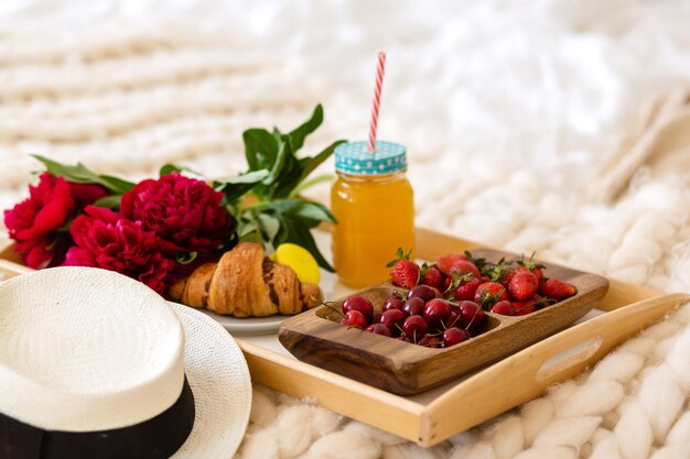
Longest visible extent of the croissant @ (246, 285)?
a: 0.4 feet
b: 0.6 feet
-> a
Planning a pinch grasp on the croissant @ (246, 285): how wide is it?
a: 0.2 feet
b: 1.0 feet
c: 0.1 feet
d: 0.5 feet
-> a
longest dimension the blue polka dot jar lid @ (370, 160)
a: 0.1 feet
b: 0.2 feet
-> b
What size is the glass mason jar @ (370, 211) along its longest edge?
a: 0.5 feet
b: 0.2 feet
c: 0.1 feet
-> a
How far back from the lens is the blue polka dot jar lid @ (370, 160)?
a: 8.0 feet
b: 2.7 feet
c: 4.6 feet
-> c
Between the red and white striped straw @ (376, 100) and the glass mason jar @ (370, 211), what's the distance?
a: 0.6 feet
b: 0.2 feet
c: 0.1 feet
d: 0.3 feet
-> d
